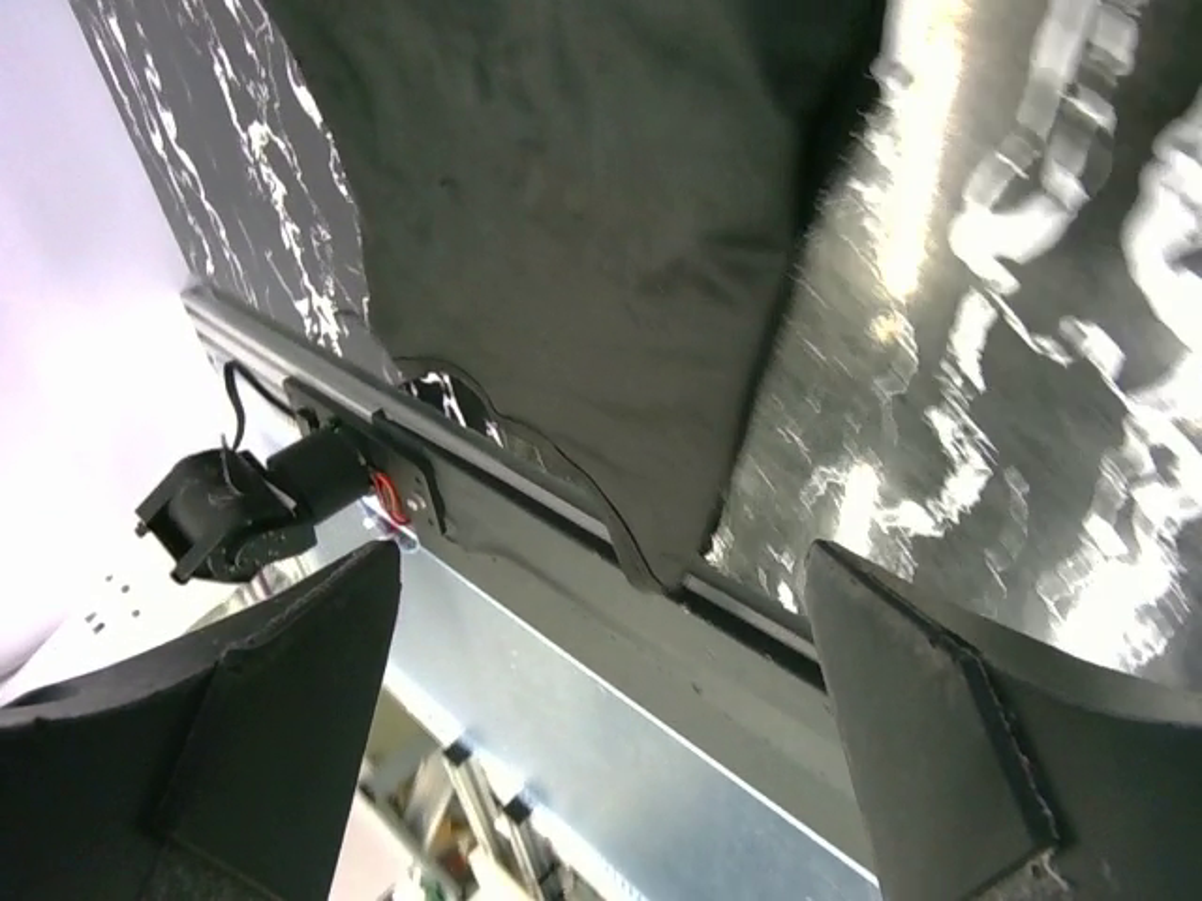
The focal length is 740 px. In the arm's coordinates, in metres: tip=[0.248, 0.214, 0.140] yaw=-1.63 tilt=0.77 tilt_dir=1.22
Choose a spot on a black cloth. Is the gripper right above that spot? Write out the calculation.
Black cloth: at (586, 179)
Going straight down, the gripper lands at: (890, 328)
Gap right in the image ≈ -0.124 m
Gap up in the image ≈ 0.019 m
Image right, in the arm's axes = (cos(yaw), sin(yaw)) = (cos(-1.63), sin(-1.63)) = (-0.059, -0.998)
Image up, in the arm's axes = (-sin(yaw), cos(yaw)) = (0.998, -0.059)
Move = gap right · image right + gap up · image up = -0.124 · (-0.059, -0.998) + 0.019 · (0.998, -0.059) = (0.026, 0.123) m
New position = tip + move = (0.248, 0.214) + (0.026, 0.123) = (0.274, 0.337) m
Distance to move = √(0.026² + 0.123²) = 0.126 m
Lined up (within 0.02 m)? 0.126 ≥ 0.02, so no
